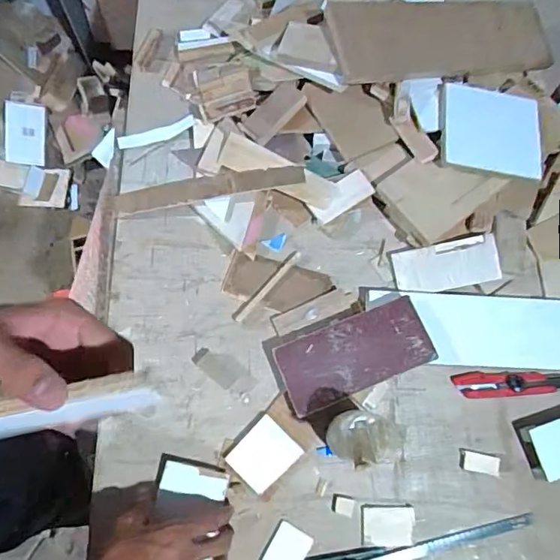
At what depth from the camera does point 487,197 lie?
0.672 m

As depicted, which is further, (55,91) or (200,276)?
(55,91)

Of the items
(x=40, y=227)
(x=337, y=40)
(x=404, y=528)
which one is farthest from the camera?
(x=40, y=227)

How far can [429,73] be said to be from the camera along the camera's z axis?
71.1 centimetres

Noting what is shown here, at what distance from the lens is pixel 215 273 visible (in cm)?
68.1

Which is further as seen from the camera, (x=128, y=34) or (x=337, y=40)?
(x=128, y=34)

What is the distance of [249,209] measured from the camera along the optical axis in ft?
2.266

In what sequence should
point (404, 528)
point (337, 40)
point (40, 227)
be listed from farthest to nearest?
point (40, 227) > point (337, 40) > point (404, 528)

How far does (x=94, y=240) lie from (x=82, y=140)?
0.844 metres

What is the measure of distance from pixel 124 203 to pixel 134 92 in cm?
19.8

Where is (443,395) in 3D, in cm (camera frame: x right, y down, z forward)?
(21.6, 15.2, 64.9)

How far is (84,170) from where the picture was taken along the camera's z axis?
147.3cm

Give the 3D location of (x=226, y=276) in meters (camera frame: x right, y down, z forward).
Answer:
(-0.074, -0.005, 0.680)

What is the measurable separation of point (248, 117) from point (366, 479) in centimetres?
51.7

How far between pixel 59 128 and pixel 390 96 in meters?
1.138

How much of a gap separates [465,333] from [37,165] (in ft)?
4.275

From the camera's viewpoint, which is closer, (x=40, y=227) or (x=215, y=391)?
(x=215, y=391)

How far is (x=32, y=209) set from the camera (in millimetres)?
1446

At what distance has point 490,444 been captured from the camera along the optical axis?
0.630 metres

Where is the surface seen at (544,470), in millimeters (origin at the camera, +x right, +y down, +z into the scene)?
(330, 237, 613)

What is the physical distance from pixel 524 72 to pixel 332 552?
0.745m

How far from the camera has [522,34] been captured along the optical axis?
731 millimetres

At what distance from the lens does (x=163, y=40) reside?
78.2 cm
